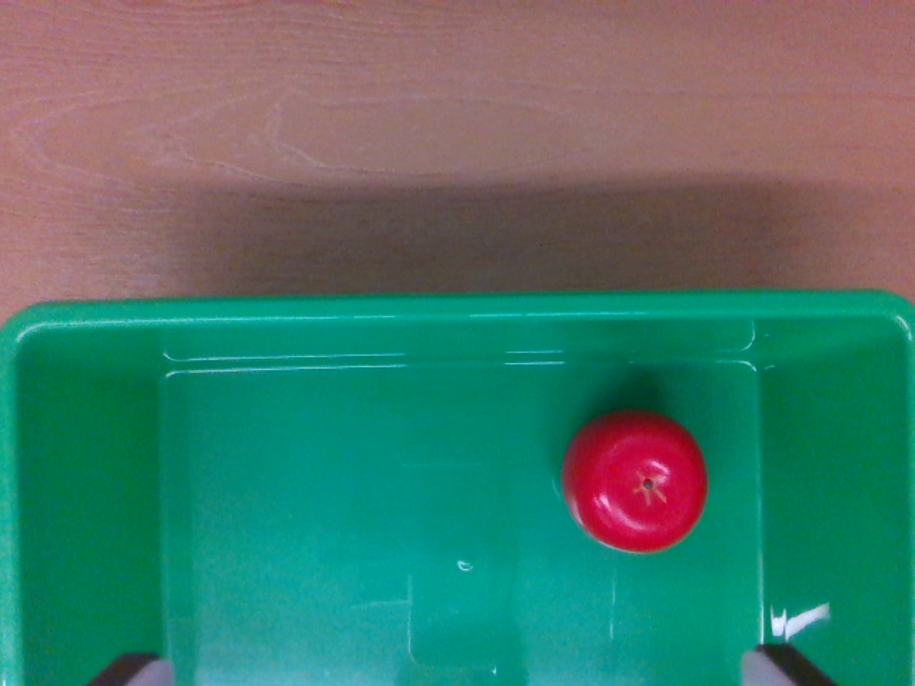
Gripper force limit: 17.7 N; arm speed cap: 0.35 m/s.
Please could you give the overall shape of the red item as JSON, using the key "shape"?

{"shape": "round"}

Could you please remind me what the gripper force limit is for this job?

17.7 N

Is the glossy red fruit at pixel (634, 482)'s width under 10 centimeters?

yes

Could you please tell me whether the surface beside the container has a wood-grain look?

Yes, the surface has a wood-grain look.

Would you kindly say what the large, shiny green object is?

A plastic bin.

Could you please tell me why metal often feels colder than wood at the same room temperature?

Metal conducts heat away from your skin faster than wood does.

